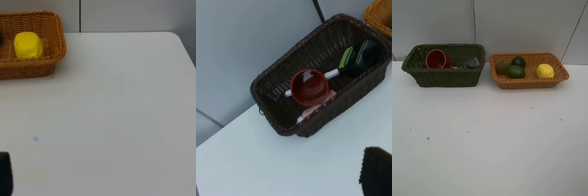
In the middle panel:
**What's the distance to the dark bottle near (364, 58) from the camera position?
1. 1088 mm
2. 476 mm
3. 719 mm**
2. 476 mm

**my fingertips and the cup near (309, 87), less than 900 mm apart?
1. Yes
2. No**
1. Yes

**Could you tell me how far to the left or right the dark bottle near (364, 58) is from the fingers?
1. 215 mm to the left
2. 215 mm to the right**
2. 215 mm to the right

